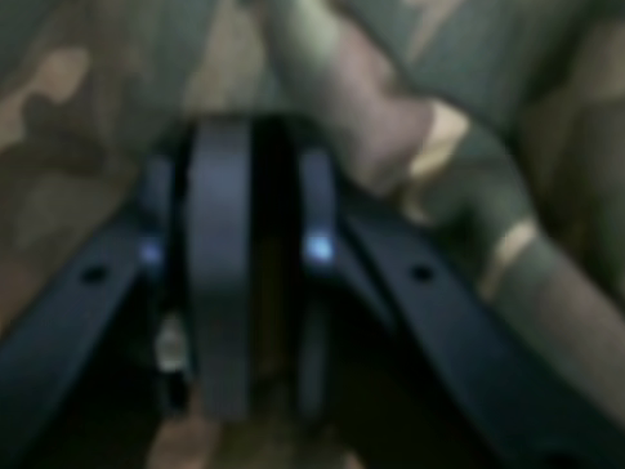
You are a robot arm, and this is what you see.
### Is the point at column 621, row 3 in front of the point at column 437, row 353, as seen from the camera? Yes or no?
no

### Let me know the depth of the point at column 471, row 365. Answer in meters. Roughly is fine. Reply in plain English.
Maybe 0.07 metres.

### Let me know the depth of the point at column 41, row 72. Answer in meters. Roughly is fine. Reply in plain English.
The point at column 41, row 72 sits about 0.12 metres away.

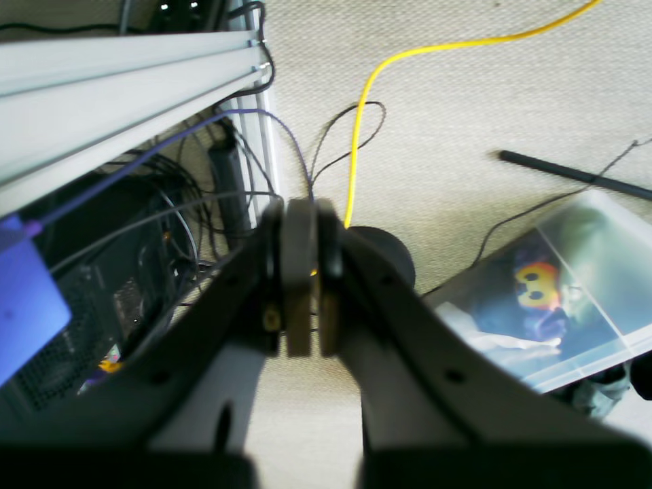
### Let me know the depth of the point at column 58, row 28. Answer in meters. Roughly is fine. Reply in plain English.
Maybe 0.54 metres.

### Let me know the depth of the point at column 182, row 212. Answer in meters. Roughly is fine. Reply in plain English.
The point at column 182, row 212 sits about 0.66 metres away.

